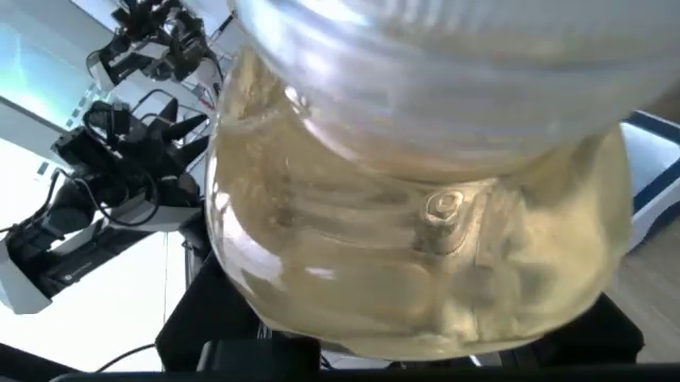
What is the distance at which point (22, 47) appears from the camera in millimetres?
1973

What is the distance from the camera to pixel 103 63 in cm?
112.7

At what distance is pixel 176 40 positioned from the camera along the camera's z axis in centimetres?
117.9

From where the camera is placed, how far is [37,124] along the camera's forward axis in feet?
5.533

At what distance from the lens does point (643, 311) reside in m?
0.313

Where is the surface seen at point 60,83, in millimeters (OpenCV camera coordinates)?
(-1710, -653, 2095)

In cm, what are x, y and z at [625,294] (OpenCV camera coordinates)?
(27.0, 9.9, 32.6)

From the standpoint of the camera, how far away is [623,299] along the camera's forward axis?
1.068ft

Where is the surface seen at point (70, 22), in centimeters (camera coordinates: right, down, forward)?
(-156.6, -97.4, 199.6)

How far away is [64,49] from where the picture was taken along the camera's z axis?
81.25 inches

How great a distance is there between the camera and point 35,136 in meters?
1.694

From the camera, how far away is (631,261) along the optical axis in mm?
338
